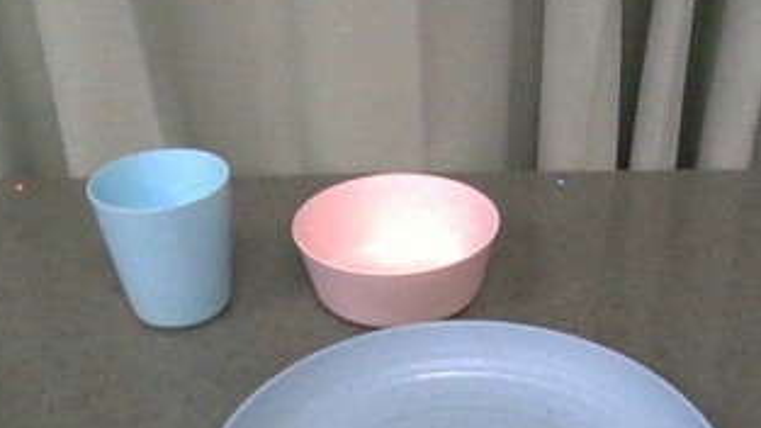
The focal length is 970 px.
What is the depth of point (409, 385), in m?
0.488
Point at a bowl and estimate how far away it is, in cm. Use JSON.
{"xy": [395, 244], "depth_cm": 60.8}
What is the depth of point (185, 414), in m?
0.492
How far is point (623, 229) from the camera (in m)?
0.647
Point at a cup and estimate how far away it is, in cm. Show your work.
Pixel: (183, 249)
Endpoints: (159, 149), (159, 327)
Span in the image = 327 - 149 = 178 px
Actual span ≈ 10.3 cm
Distance from the camera = focal length · actual span / span in the image = 970 · 10.3 / 178 = 56.1 cm
